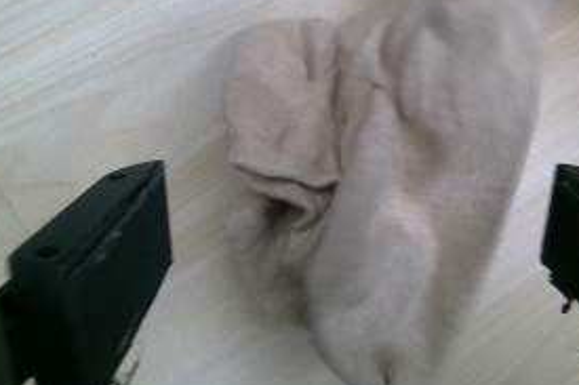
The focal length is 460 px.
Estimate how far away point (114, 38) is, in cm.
17.0
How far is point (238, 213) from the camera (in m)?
0.171
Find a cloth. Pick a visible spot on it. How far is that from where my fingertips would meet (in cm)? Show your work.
Where the fingertips would meet: at (354, 192), depth ~ 11.4 cm
Cloth: at (382, 106), depth ~ 15.9 cm
Forward = object depth - fingertip depth = 15.9 - 11.4 = 4.5 cm
Right of the fingertips ~ 1.3 cm
Down from the fingertips ~ -2.7 cm
Distance = sqrt(forward**2 + right**2 + down**2) = sqrt(4.5**2 + 1.3**2 + (-2.7)**2) = 5.4 cm
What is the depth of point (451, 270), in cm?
16.5
